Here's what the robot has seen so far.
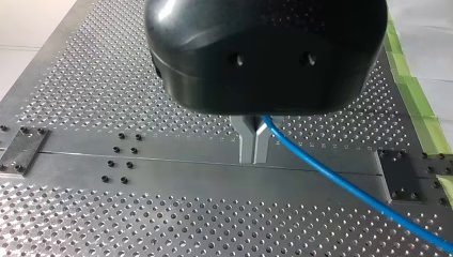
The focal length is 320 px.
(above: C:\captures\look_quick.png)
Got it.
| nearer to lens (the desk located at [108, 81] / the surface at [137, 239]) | the surface at [137, 239] |
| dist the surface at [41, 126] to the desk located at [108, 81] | 6.2 inches |
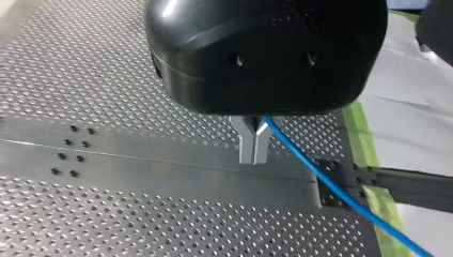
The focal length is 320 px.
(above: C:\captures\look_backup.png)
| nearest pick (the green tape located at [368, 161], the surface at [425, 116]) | the green tape located at [368, 161] |
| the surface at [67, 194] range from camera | 20.0 inches |
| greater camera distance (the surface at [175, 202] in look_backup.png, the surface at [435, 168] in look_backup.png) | the surface at [435, 168] in look_backup.png |
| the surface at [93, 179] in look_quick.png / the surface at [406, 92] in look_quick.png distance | 24.4 inches |
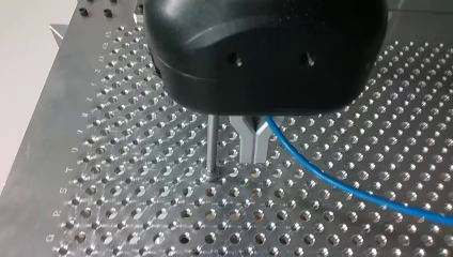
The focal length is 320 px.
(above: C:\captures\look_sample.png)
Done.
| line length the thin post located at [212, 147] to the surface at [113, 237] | 4.1 inches |
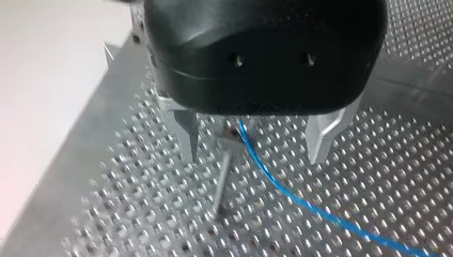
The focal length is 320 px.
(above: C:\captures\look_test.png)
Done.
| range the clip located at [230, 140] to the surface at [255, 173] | 5.6 inches |
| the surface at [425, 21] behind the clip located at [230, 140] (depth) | 14.5 inches |
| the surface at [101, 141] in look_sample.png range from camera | 11.9 inches |
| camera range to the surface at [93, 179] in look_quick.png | 20.3 inches |
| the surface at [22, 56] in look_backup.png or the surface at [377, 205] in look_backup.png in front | the surface at [377, 205] in look_backup.png |
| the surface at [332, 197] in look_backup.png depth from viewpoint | 22.7 inches |
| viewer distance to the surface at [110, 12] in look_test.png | 21.1 inches |
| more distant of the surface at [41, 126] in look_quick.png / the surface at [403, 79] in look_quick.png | the surface at [403, 79] in look_quick.png |
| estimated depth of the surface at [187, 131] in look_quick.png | 23.1 inches |
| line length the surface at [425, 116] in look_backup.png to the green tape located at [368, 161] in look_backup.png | 9.4 inches |
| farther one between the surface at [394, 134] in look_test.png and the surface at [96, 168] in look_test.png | the surface at [394, 134] in look_test.png |
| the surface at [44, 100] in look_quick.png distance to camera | 24.8 inches |
